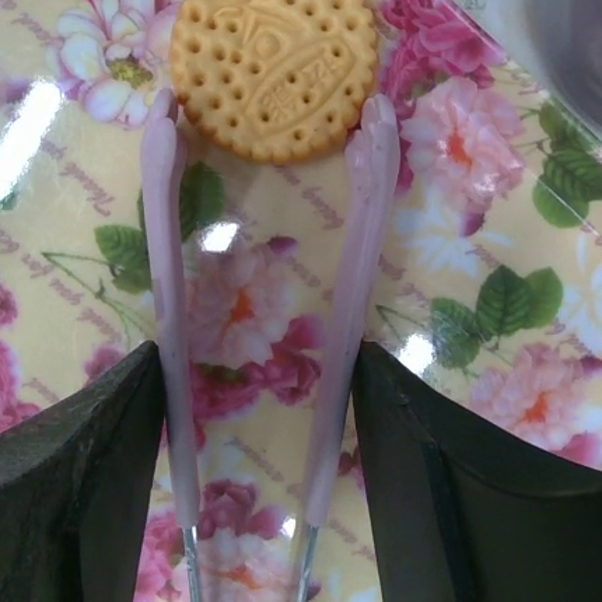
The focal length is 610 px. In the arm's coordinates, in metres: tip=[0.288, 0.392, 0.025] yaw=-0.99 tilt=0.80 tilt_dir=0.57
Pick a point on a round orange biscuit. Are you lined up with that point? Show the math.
Round orange biscuit: pixel (275, 27)
Going straight down, the gripper lands at: (261, 350)
Offset right in the picture: about 0.003 m
Offset up in the picture: about 0.077 m
Picture right, in the arm's axes = (cos(yaw), sin(yaw)) = (cos(-0.99), sin(-0.99)) = (0.549, -0.836)
Picture up, in the arm's axes = (-sin(yaw), cos(yaw)) = (0.836, 0.549)
Move = offset right * picture right + offset up * picture up = 0.003 * (0.549, -0.836) + 0.077 * (0.836, 0.549) = (0.066, 0.040) m
Goal = tip + move = (0.288, 0.392) + (0.066, 0.040) = (0.354, 0.432) m
Length of the move = sqrt(0.066^2 + 0.040^2) = 0.077 m
Lined up (within 0.02 m)? 0.077 >= 0.02, so no
